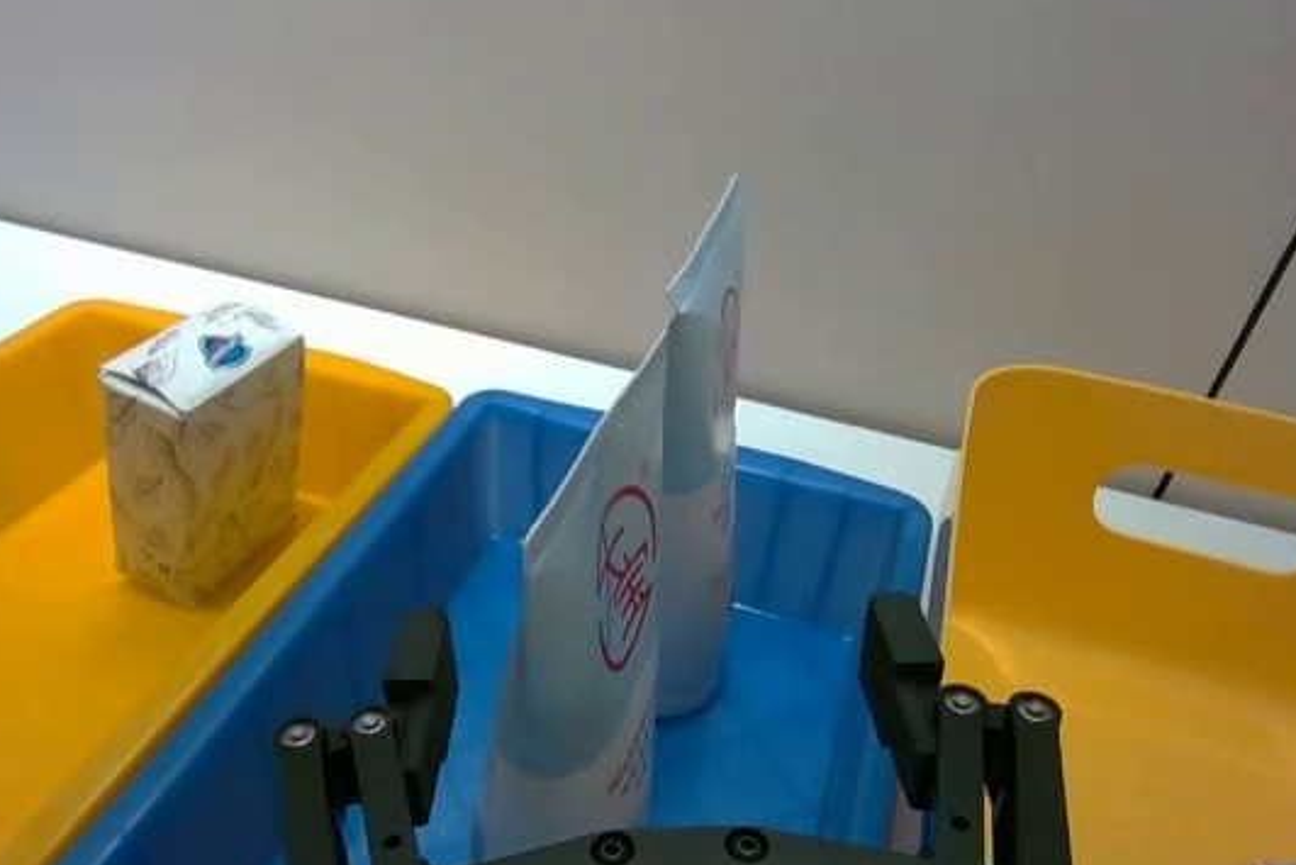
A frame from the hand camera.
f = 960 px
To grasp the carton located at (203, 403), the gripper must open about 63mm.
